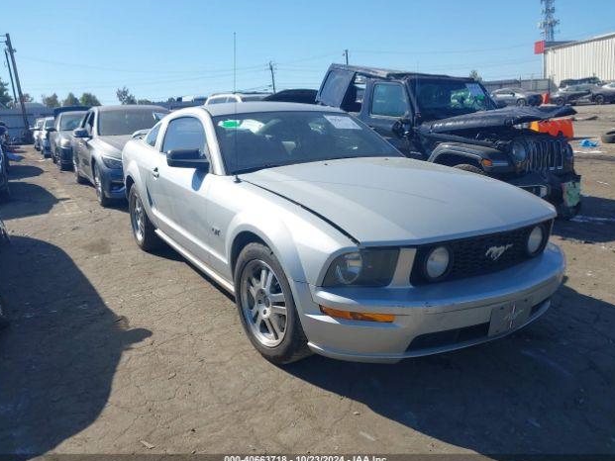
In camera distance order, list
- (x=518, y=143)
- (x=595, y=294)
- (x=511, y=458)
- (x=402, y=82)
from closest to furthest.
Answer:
(x=511, y=458) < (x=595, y=294) < (x=518, y=143) < (x=402, y=82)

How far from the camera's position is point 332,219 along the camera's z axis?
292cm

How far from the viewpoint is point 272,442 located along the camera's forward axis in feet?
8.81

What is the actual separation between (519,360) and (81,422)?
2.64m

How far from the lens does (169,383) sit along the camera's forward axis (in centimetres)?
328

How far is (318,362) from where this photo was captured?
11.3 ft

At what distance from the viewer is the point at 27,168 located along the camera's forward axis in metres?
15.0

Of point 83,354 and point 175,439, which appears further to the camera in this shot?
point 83,354

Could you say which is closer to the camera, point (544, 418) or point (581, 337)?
point (544, 418)

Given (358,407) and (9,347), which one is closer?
(358,407)

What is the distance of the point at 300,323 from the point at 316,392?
0.45 m

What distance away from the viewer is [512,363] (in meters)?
3.32

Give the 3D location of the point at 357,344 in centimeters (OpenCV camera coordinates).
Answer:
(26, 60, 278)

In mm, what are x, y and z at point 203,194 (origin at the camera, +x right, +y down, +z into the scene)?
(-783, -272, 3982)

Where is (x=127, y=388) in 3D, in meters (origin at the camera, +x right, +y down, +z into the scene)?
(-1.10, 0.97, 3.24)

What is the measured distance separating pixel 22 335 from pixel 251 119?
2429 mm

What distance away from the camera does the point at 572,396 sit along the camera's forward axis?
298cm

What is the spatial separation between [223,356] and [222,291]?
3.87 feet

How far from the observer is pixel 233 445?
268 centimetres

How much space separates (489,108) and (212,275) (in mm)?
5381

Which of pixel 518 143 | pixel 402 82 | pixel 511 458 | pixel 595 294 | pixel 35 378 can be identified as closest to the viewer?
pixel 511 458

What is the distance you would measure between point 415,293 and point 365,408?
0.73 m

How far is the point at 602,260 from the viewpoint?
5.14 m
